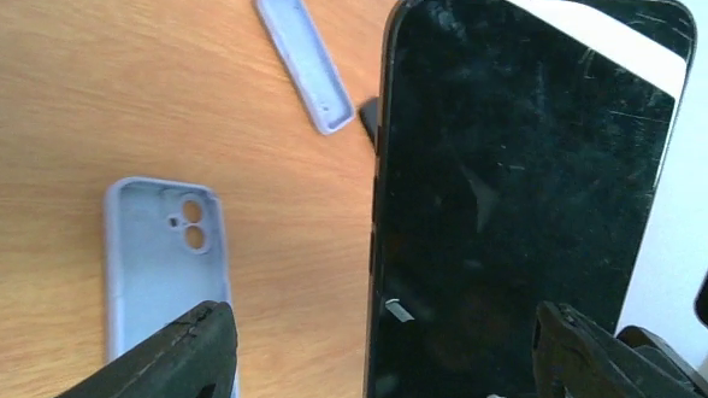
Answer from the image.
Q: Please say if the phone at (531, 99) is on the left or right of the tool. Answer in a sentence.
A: Aligning the TCP with the phone at (531, 99) requires a shift to the right.
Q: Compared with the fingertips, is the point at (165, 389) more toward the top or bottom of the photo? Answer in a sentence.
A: The point at (165, 389) is closer to the bottom edge than the fingertips.
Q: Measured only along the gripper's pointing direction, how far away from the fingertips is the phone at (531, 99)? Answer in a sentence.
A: The forward offset of the phone at (531, 99) from the gripper's fingertips along the tool axis is 1.1in.
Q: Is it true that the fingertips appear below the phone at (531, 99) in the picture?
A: Yes.
